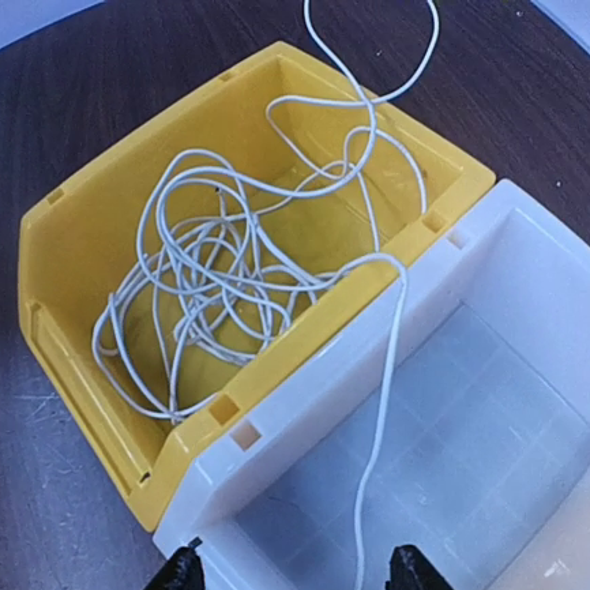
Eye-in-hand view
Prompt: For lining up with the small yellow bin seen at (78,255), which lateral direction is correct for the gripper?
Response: left

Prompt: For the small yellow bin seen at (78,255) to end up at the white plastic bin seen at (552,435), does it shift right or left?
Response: right

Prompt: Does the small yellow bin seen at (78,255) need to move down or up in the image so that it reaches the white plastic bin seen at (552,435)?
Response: down

